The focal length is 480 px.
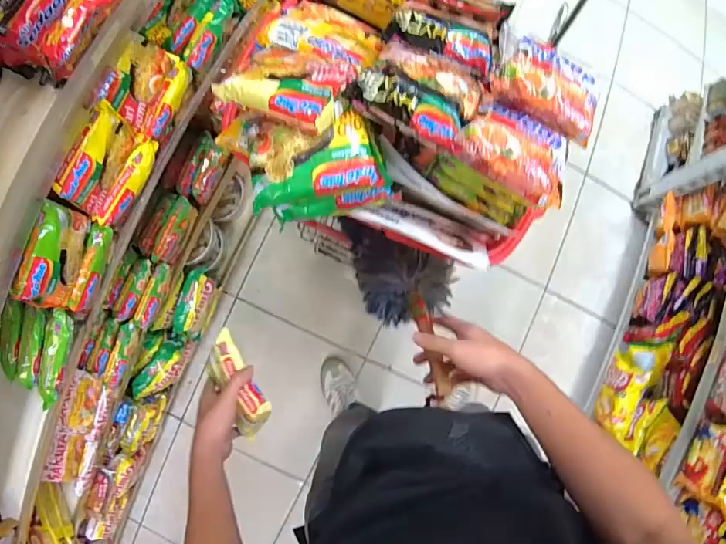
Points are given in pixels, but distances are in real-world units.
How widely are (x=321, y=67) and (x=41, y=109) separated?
0.29 meters

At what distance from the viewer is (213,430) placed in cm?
51.1

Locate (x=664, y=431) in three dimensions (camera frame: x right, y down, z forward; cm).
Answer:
(70.7, 36.5, 90.6)

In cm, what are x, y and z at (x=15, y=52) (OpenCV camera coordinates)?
(-33.2, -21.6, 33.3)

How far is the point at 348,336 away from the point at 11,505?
0.92 meters

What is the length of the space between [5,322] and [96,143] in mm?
296

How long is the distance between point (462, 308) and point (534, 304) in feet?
0.69

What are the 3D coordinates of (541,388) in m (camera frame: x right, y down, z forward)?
(0.177, 0.113, 0.438)

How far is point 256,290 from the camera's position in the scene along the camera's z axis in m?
1.28

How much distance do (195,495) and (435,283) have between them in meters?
0.41

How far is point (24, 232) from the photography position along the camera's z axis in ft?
1.36

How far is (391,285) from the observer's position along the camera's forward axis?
642 mm

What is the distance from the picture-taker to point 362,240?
726mm

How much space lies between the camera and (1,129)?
0.39m

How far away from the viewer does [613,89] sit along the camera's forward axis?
4.505 ft

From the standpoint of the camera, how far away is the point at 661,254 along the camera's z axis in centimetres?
106.2

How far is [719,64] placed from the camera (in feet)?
4.60
